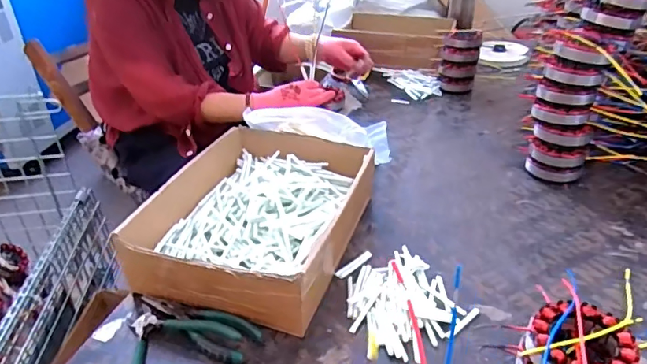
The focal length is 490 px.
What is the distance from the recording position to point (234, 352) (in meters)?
0.524

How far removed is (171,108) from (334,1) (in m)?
0.811

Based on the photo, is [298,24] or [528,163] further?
[298,24]

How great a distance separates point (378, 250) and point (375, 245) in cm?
1.4

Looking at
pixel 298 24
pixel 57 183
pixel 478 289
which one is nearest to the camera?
pixel 478 289

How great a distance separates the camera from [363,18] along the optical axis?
1397 millimetres

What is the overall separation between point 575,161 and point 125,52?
2.868 feet

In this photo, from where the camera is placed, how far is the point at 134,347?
0.543 meters

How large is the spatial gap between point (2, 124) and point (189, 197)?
0.688 meters

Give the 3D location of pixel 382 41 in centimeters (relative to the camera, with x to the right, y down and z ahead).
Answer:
(14.9, -35.8, 125.2)

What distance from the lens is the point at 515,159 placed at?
893 millimetres

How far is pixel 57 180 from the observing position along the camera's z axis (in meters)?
1.207

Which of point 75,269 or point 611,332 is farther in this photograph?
point 75,269

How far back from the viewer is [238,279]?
519mm

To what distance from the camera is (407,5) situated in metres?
1.546

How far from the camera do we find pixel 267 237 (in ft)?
2.181

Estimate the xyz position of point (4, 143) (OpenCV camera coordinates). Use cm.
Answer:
(-73.6, -9.0, 113.3)

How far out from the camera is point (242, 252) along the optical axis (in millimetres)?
646

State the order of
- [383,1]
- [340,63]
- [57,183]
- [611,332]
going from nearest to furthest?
[611,332]
[340,63]
[57,183]
[383,1]

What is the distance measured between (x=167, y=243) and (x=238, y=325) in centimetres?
15.9

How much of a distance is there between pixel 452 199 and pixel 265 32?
71.7cm

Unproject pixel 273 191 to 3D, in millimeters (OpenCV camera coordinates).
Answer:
(-73, 14, 721)

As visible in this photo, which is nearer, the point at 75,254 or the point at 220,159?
the point at 220,159
